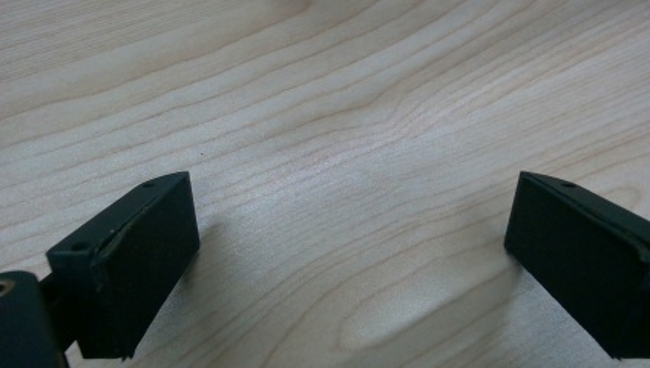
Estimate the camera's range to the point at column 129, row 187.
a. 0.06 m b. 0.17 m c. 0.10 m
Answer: c
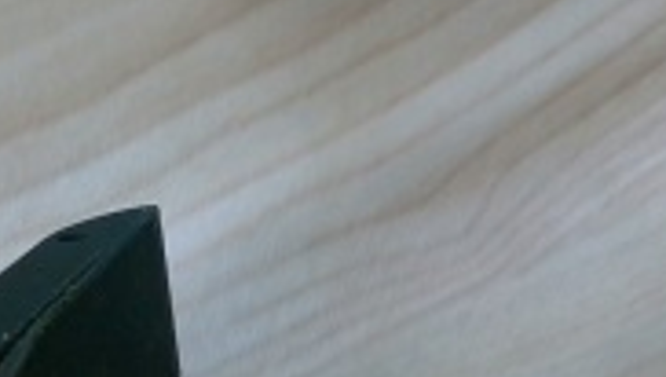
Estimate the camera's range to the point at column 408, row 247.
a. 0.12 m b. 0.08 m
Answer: a
